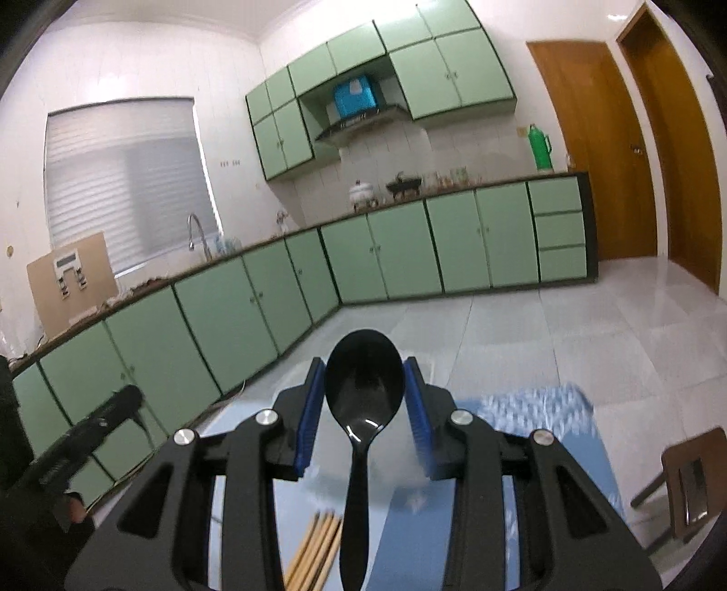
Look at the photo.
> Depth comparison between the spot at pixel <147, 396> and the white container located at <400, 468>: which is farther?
the spot at pixel <147, 396>
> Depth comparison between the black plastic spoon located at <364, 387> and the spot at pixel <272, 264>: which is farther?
the spot at pixel <272, 264>
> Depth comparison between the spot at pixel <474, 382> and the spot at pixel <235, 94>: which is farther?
the spot at pixel <235, 94>
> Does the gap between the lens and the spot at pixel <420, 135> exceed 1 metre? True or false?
true
